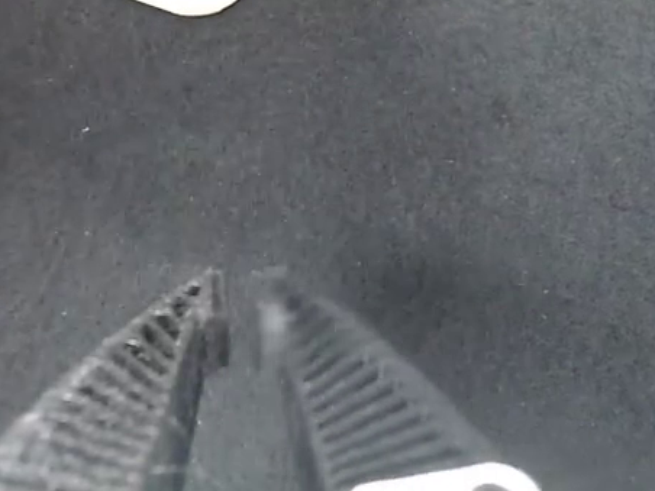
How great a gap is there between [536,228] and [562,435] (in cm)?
5.7

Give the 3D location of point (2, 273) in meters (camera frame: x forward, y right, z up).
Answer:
(0.176, -0.089, -0.008)

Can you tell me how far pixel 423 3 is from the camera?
198mm

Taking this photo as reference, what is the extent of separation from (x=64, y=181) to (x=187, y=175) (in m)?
0.04

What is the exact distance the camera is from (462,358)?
18.8 cm

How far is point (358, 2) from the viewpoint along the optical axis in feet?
0.64

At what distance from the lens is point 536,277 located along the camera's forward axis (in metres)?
0.19

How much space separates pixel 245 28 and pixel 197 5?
0.02 meters

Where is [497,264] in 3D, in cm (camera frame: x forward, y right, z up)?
(19.1, 4.8, -0.5)

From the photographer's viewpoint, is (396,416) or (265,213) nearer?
(396,416)

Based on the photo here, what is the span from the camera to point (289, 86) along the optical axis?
0.626 ft

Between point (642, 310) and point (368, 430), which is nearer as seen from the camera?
point (368, 430)

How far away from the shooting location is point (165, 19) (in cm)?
18.9

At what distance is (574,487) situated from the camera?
18.7 centimetres

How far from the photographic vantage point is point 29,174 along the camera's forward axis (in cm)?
18.0

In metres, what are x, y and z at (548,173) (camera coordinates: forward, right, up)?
(0.196, 0.064, 0.021)

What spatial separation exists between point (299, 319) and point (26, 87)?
0.394ft

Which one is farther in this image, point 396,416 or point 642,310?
point 642,310

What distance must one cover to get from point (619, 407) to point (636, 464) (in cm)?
1.5

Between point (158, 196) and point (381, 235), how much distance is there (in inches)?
2.53

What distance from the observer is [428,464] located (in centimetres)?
9.0
